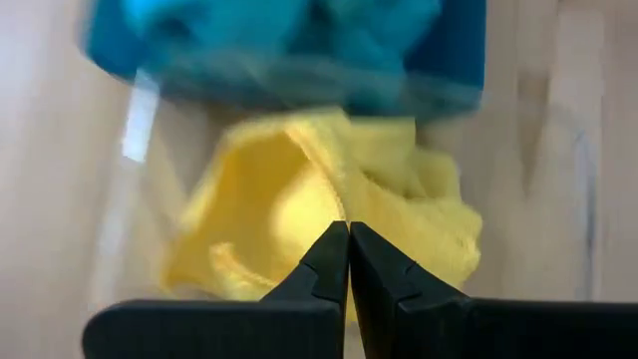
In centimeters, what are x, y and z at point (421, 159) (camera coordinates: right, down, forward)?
(7.1, -1.7, 23.1)

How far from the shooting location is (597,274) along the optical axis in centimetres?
28.6

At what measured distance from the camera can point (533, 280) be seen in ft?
0.920

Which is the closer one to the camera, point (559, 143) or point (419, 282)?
point (419, 282)

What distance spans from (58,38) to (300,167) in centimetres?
25.9

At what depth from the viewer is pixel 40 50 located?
0.267m

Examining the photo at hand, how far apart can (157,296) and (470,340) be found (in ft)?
0.892

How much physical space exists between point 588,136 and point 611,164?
0.109ft

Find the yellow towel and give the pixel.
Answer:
(269, 199)

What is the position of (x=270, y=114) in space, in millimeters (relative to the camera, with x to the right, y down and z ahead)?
(-43, -58, 275)

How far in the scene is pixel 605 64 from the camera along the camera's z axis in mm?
310

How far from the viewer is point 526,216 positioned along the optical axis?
286 millimetres

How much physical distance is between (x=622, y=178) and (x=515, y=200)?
11.0 cm

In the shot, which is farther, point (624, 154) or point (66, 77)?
point (624, 154)

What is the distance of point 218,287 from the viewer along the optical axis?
207 millimetres

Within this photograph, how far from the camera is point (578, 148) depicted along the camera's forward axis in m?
0.298

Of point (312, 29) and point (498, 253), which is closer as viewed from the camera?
point (312, 29)

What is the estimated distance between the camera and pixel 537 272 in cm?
28.1
